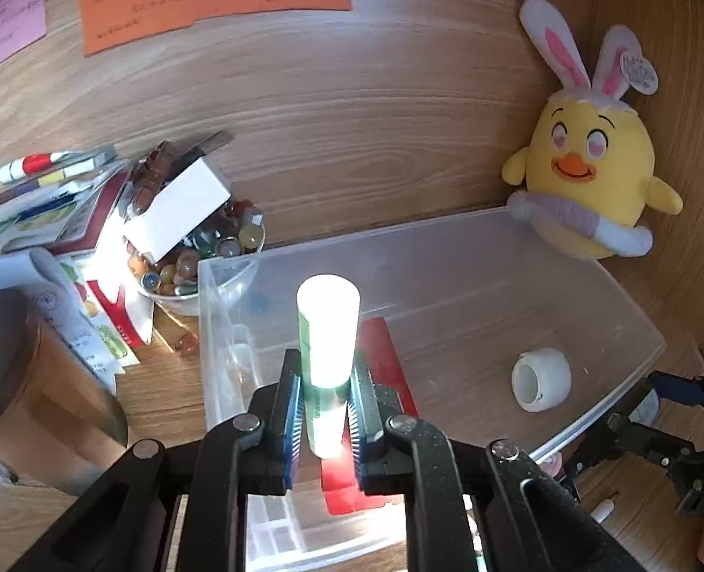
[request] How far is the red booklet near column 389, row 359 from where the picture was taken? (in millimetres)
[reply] 208 mm.
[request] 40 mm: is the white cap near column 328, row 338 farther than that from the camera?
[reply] Yes.
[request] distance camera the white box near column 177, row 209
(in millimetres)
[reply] 183 mm.
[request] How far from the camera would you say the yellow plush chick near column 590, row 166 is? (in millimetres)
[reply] 230 mm.
